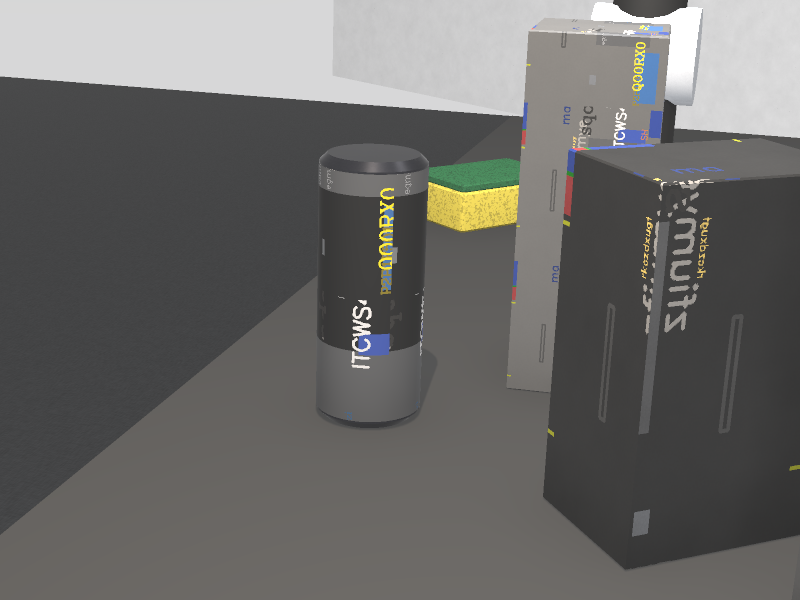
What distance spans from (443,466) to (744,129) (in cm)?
413.9

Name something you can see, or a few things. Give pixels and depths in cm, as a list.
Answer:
- box (678,349): 47.9 cm

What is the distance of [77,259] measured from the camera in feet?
10.13

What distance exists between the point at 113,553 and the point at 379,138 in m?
4.27

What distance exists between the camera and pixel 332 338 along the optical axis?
617 millimetres

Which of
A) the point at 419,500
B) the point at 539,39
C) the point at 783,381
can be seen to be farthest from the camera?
the point at 539,39

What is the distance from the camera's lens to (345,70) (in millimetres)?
6167

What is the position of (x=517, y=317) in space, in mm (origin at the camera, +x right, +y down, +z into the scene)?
(62, 9, 670)

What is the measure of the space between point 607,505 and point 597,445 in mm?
24

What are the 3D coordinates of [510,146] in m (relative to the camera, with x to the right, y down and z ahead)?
(0.117, -0.163, 1.341)

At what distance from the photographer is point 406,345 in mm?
618

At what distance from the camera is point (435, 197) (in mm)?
1011

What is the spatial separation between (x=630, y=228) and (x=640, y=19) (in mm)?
407

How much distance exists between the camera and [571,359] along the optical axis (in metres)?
0.53

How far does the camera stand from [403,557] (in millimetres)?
508

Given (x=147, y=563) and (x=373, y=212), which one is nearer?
(x=147, y=563)

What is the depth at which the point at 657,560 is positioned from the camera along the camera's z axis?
50.7 cm

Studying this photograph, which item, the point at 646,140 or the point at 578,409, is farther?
the point at 646,140
